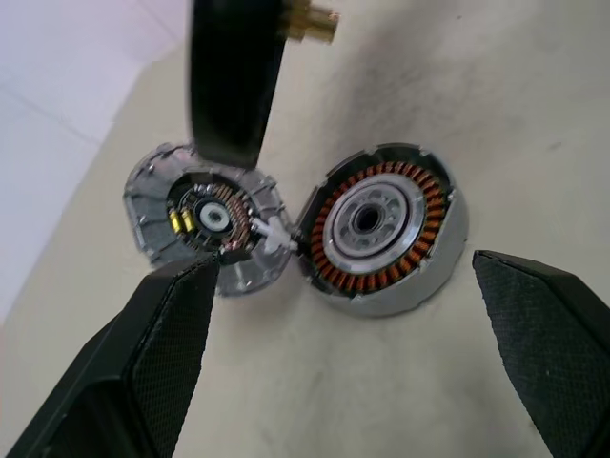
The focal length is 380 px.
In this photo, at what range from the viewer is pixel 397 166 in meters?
0.20

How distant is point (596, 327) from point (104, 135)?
76.0cm

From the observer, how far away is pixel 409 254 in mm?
171

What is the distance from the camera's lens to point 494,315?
0.308 feet

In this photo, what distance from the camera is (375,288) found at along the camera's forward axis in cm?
17.2

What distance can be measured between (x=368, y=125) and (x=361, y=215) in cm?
9.8

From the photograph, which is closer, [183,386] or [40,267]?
[183,386]

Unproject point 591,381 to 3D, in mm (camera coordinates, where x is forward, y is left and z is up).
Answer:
(62, -48, -25)

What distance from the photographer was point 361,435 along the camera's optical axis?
169mm

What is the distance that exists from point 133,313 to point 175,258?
0.11 metres

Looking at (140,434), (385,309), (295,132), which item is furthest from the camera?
(295,132)

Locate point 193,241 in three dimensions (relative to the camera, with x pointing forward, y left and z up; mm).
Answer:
(183, 55, -5)

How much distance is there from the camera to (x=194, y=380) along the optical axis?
0.08m

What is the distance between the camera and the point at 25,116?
0.58 metres

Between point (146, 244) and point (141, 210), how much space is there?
0.02 metres

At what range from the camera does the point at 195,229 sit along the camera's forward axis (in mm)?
186

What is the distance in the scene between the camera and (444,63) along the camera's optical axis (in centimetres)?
25.4

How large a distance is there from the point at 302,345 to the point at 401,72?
20.6cm

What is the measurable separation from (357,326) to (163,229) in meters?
0.11

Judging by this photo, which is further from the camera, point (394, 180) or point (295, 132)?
point (295, 132)

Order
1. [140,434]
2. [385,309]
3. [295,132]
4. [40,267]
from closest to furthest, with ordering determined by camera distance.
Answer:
[140,434]
[385,309]
[295,132]
[40,267]

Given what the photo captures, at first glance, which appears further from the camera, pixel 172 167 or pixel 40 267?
pixel 40 267

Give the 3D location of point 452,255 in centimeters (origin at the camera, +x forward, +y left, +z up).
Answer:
(17.2, -6.7, -1.1)
